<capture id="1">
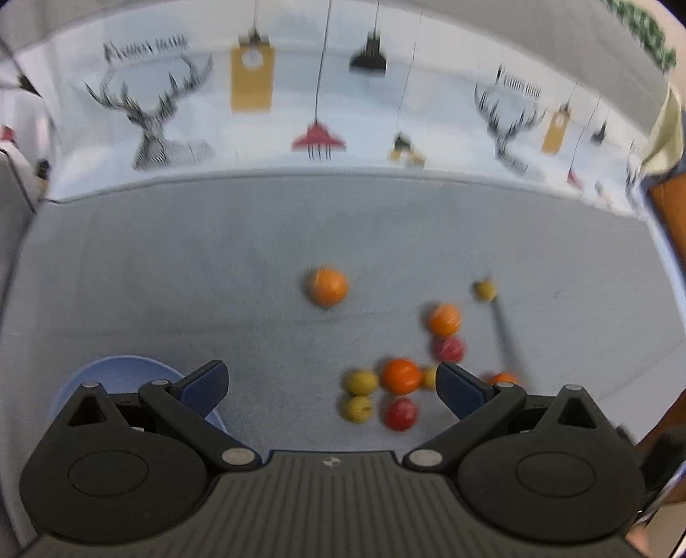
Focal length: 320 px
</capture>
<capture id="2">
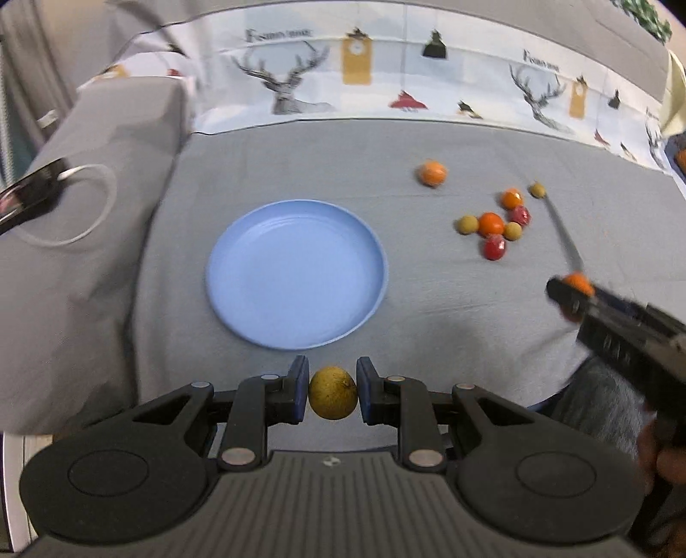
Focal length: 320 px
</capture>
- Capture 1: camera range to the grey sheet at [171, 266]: 313mm.
